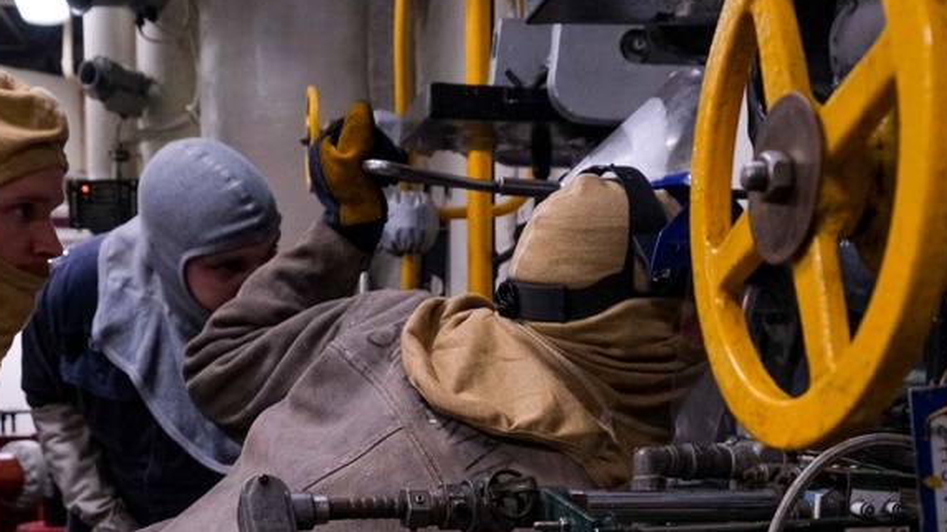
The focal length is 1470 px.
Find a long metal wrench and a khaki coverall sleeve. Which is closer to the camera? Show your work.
Long metal wrench: at (458, 180), depth ≈ 222.1 cm
Khaki coverall sleeve: at (280, 327), depth ≈ 194.6 cm
Comparison: 194.6 < 222.1
Answer: khaki coverall sleeve
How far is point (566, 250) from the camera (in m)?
1.621
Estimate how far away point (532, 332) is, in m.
1.640
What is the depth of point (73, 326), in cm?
257.8
